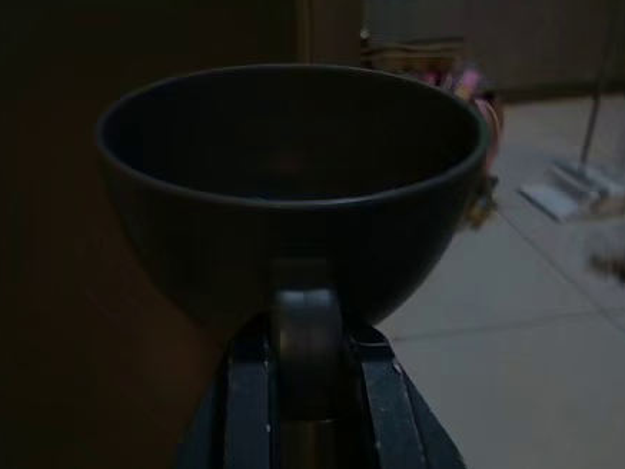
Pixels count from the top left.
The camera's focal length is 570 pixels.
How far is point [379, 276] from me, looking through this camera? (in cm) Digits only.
11.3
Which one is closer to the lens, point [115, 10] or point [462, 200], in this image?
point [462, 200]
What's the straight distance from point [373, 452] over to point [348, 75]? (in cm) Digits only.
12.4
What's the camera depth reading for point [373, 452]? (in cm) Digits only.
7.0
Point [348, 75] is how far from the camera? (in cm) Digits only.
17.0
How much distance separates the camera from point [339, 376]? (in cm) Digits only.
9.2
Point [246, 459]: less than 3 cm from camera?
no
